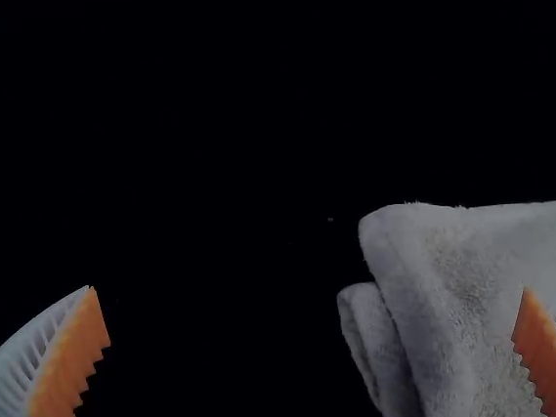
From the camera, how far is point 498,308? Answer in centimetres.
Approximately 16.6 centimetres.
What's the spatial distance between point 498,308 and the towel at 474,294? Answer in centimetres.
About 1.0 centimetres, straight-line.
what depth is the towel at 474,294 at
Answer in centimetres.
About 16.9 centimetres from the camera.
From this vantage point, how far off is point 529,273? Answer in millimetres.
179 millimetres from the camera.
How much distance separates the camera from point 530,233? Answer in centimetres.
Maybe 19.1 centimetres.
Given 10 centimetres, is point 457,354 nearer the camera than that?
no
